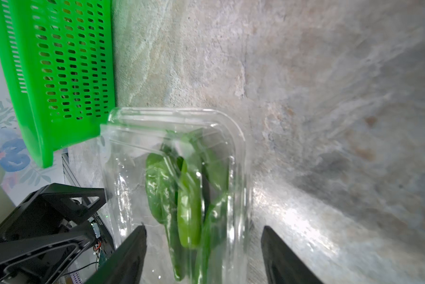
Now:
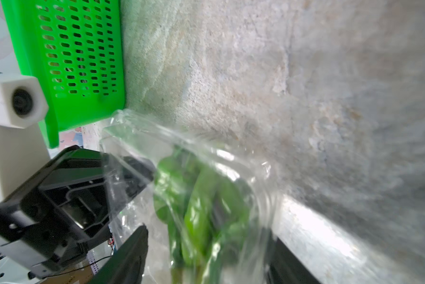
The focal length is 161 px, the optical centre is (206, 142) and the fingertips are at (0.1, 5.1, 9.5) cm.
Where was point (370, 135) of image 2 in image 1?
[300, 126]
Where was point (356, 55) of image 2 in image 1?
[287, 68]
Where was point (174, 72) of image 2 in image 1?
[157, 79]
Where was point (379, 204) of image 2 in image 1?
[310, 178]
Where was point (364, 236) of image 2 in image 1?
[303, 204]
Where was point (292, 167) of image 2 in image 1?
[252, 156]
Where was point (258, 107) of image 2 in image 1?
[225, 108]
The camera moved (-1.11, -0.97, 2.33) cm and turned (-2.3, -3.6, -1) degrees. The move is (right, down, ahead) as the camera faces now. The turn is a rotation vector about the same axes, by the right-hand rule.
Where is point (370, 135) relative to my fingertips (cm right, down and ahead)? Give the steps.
In image 1: (300, 126)
Lens distortion: small
Without the rotation = (300, 126) rotated by (2.3, 3.6, 1) degrees = (315, 120)
Shift in x = 315 - 370 = -55 px
Pixels from centre = 315 - 206 = 109 px
Depth = (focal length * move right - pixels from centre * move ahead) / shift = (161 * (-1.11) - 109 * 2.33) / (-55) = (-178.71 - 253.97) / (-55) = -432.68 / (-55) = 7.9 cm
Right of the camera = (x - centre x) * depth / focal length = (370 - 206) * 7.9 / 161 = 8.0 cm
Down from the camera = (y - centre y) * depth / focal length = (135 - 142) * 7.9 / 161 = -0.3 cm
Offset = (right, down, depth) - fingertips = (8.0, -0.3, 7.9) - (0.1, 5.1, 9.5) = (7.9, -5.4, -1.6) cm
Is that point where the fingertips would close? no
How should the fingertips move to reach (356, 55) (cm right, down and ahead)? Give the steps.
In image 1: (287, 68)
Lens distortion: small
Without the rotation = (287, 68) rotated by (2.3, 3.6, 1) degrees = (303, 59)
Shift in x = 303 - 356 = -53 px
Pixels from centre = 303 - 206 = 97 px
Depth = (focal length * move right - pixels from centre * move ahead) / shift = (161 * (-1.11) - 97 * 2.33) / (-53) = (-178.71 - 226.01) / (-53) = -404.72 / (-53) = 7.6 cm
Right of the camera ~ 7.2 cm
Down from the camera ~ -3.9 cm
Offset = (right, down, depth) - fingertips = (7.2, -3.9, 7.6) - (0.1, 5.1, 9.5) = (7.1, -9.0, -1.9) cm
Is that point where the fingertips would close? no
